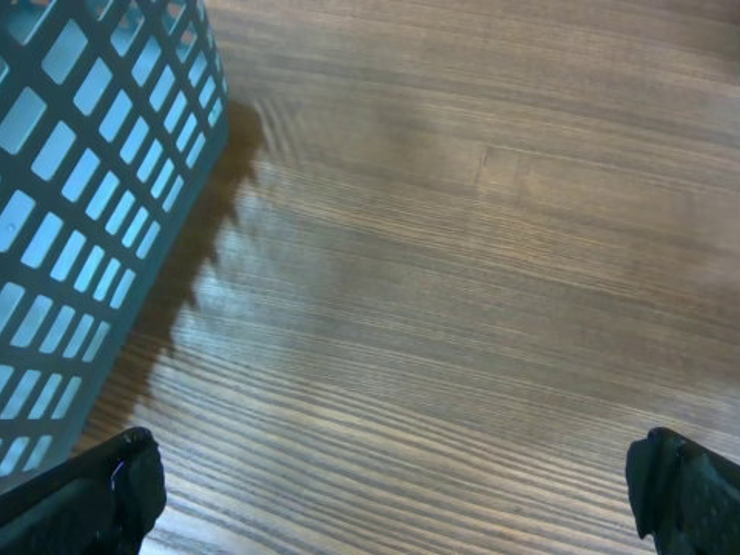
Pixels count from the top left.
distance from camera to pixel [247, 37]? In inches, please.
18.1 in.
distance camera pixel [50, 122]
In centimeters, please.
22.6 cm.
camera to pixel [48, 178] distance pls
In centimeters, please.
23.5 cm.
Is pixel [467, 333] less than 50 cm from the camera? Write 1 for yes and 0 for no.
1
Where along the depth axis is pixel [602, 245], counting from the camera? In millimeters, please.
375 mm.
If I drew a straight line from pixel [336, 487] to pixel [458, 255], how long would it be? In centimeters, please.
18.6 cm.
